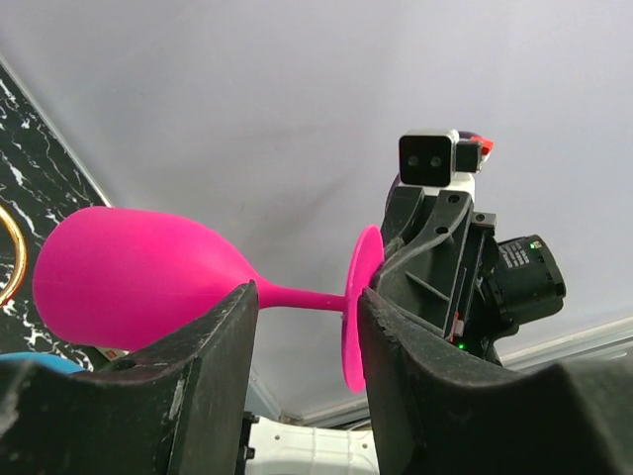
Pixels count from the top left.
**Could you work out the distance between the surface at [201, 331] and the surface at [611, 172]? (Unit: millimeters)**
659 millimeters

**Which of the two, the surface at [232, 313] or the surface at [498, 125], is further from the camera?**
The surface at [498, 125]

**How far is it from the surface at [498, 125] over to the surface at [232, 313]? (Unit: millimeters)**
559 millimeters

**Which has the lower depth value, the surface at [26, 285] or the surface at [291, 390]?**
The surface at [26, 285]

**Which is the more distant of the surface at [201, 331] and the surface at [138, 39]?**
The surface at [138, 39]

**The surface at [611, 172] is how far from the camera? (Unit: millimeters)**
549 millimeters

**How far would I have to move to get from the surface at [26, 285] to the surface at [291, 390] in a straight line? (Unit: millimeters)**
545 millimeters

